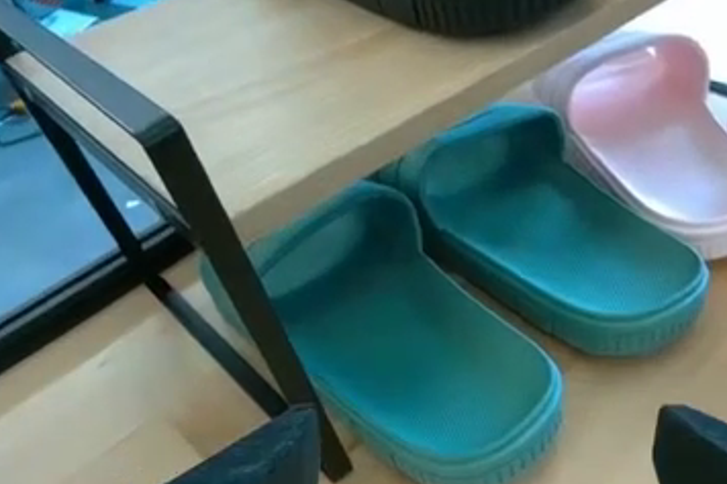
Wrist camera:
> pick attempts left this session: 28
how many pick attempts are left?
There are 28 pick attempts left.
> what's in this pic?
A pair of teal slides and a pink one sit under a light wooden shelf with a black metal frame.
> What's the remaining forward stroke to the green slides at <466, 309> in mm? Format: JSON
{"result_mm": 208}
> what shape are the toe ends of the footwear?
They're broad and rounded.
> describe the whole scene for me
A wooden shelf on a black metal frame stands on a light wood surface, with two teal slip-ons and a pale pink one underneath. Part of something black with a ridged edge rests on top of the shelf. Dark gripper tips poke in at the bottom, and there's a bluish-grey area behind a dark frame on the left.
